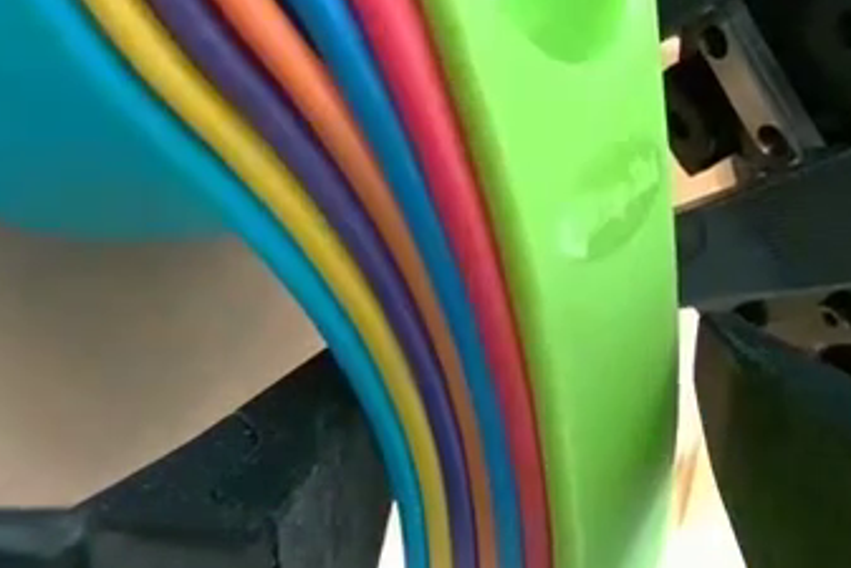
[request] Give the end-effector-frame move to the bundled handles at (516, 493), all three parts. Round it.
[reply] 0.01 m left, 0.00 m down, 0.03 m back
